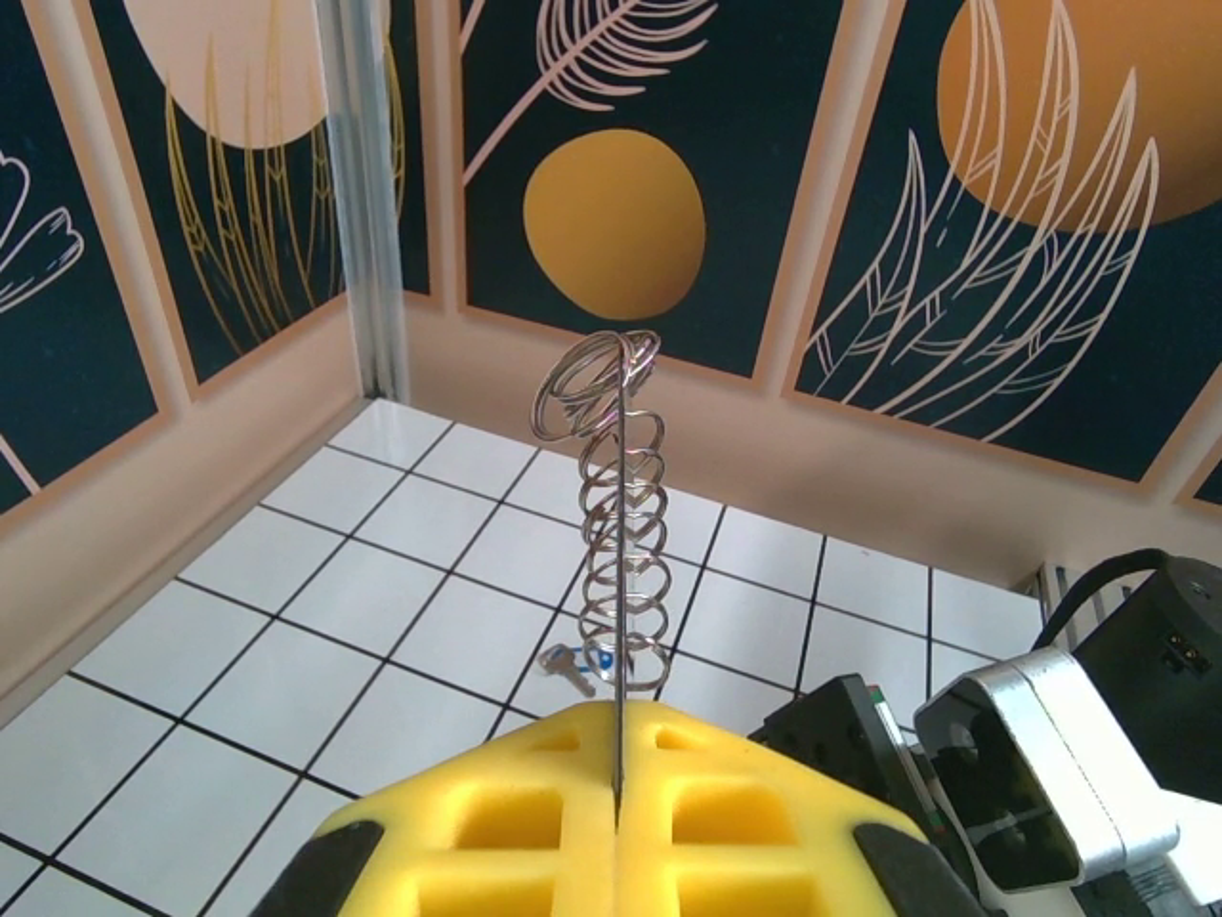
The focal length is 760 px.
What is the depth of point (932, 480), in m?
0.72
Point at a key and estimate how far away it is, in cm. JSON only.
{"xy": [558, 660], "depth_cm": 58.6}
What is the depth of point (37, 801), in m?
0.47
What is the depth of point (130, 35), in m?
0.49
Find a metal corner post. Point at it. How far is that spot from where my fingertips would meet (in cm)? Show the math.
Where the fingertips would meet: at (618, 737), depth: about 9.4 cm
Metal corner post: at (384, 291), depth: about 80.8 cm
Forward = object depth - fingertip depth = 80.8 - 9.4 = 71.4 cm
Right of the fingertips: about -24.0 cm
Down from the fingertips: about -21.8 cm
Distance = sqrt(forward^2 + right^2 + down^2) = sqrt(71.4^2 + (-24.0)^2 + (-21.8)^2) = 78.4 cm
